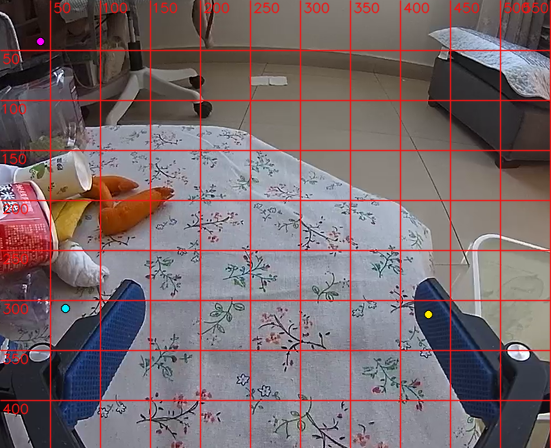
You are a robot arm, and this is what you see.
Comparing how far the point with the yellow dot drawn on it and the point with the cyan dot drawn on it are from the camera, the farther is the point with the cyan dot drawn on it.
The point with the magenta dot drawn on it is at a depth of 101.6 cm.
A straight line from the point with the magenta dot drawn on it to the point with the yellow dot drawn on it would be 164.4 cm long.
